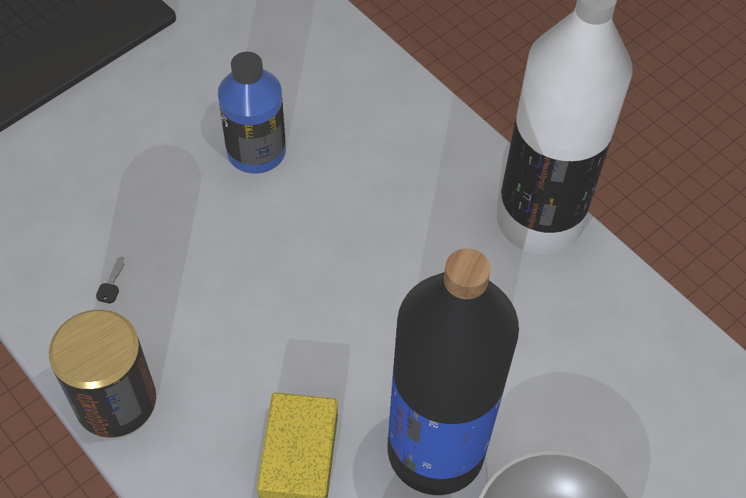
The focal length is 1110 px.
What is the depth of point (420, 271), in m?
1.098
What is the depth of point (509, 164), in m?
1.048
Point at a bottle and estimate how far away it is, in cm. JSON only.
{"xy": [252, 115], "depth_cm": 107.8}
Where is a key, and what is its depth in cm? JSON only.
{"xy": [109, 286], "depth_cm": 107.8}
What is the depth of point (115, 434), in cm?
98.9
